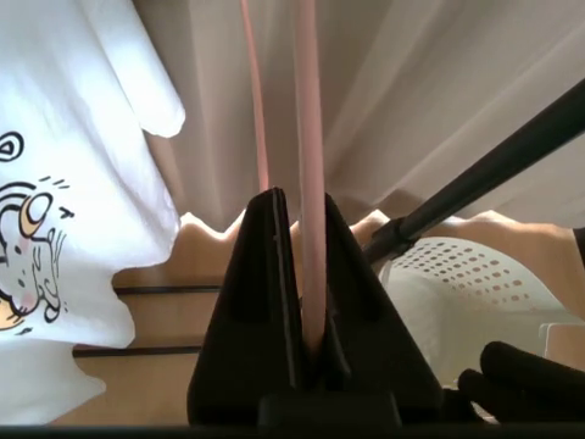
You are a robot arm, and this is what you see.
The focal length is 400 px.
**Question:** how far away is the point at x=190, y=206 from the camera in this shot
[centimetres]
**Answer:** 103.8 centimetres, roughly.

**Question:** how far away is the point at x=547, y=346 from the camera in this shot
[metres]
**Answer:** Somewhere near 0.961 metres.

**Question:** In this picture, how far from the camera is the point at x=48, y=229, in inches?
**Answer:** The camera is 17.9 inches from the point at x=48, y=229.

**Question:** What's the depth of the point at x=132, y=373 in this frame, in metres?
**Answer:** It's roughly 1.041 metres from the lens.

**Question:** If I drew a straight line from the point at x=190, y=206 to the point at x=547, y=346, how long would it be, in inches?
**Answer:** Roughly 36.2 inches in a straight line.

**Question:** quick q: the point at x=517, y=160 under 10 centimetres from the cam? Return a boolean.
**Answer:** false

